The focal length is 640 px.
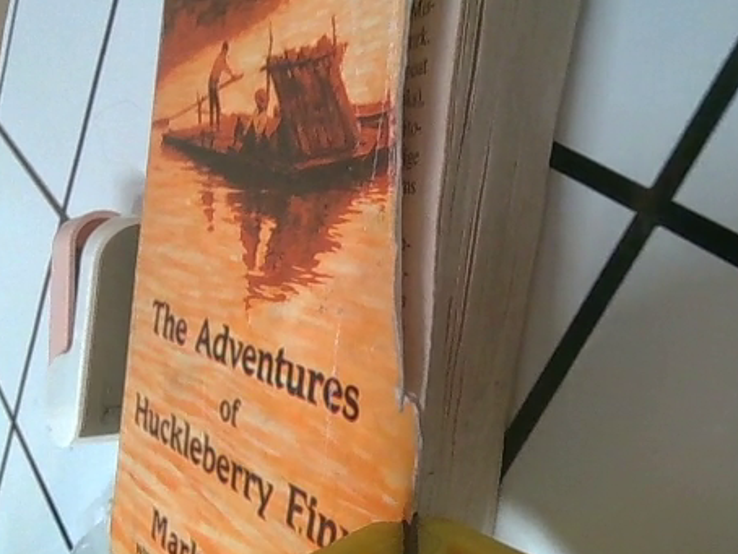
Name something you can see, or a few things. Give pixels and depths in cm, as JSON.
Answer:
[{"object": "little pink box", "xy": [86, 324], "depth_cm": 16.9}, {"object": "book", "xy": [270, 299], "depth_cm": 11.5}]

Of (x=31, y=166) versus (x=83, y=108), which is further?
(x=31, y=166)

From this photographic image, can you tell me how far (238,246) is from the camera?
123 mm

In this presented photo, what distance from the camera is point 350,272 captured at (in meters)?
0.10

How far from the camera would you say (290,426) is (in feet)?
0.35

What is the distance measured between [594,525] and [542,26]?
3.06 inches

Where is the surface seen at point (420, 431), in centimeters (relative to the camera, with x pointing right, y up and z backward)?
(0.7, -2.2, -9.0)

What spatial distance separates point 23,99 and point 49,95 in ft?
0.10

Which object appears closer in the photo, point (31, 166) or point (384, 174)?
point (384, 174)

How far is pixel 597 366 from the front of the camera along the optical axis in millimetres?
98

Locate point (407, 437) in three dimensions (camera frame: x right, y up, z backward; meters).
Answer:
(0.006, -0.023, -0.091)

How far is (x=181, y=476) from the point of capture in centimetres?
13.2

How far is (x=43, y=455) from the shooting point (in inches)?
10.14

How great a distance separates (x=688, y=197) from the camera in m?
0.09

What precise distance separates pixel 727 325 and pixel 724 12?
43 millimetres

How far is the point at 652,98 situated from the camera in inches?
3.74

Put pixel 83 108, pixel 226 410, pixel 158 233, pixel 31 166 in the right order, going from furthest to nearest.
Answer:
pixel 31 166
pixel 83 108
pixel 158 233
pixel 226 410

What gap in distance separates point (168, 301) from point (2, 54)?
0.23 meters
